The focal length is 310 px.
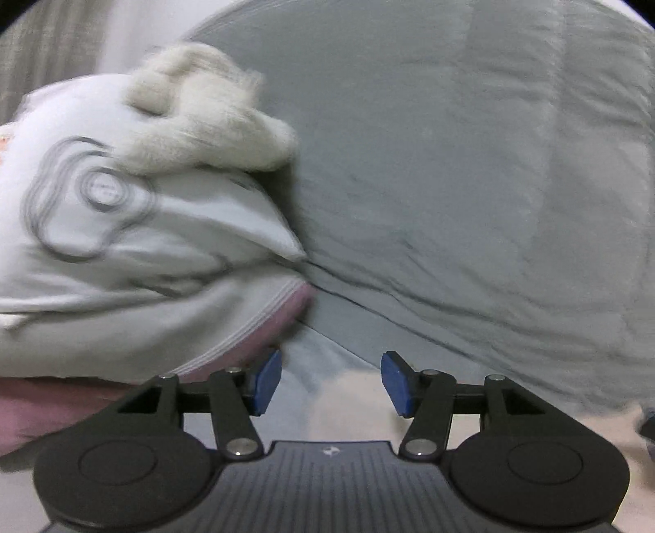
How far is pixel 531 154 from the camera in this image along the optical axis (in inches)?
10.06

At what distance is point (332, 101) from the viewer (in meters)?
0.39

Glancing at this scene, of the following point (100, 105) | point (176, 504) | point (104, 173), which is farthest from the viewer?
point (100, 105)

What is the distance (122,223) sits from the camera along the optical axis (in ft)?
0.76

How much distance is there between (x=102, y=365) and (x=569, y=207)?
0.49 meters

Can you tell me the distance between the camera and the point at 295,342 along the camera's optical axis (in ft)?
1.28

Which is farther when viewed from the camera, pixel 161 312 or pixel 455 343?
pixel 455 343

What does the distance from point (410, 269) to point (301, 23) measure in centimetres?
50.7

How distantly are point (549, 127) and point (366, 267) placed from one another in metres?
0.29

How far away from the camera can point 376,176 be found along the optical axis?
36.2cm

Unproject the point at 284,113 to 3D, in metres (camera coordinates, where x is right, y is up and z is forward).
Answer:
(-0.075, 0.281, 0.443)

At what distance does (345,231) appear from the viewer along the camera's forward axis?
0.40 meters

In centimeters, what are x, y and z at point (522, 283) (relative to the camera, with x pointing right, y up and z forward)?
(20.3, 0.0, 27.5)

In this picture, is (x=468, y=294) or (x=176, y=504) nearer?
(x=176, y=504)

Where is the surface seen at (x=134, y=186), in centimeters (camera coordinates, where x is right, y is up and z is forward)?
(-19.5, 9.7, 24.6)

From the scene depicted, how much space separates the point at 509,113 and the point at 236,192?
0.34 m

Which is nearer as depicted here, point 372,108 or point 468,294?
point 468,294

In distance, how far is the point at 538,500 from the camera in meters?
0.03

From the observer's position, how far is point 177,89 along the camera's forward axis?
0.31 meters

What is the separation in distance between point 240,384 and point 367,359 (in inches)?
11.20

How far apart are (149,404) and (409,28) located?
502mm

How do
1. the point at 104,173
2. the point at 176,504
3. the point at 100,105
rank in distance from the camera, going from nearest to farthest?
the point at 176,504
the point at 104,173
the point at 100,105

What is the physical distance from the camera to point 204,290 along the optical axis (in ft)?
1.03
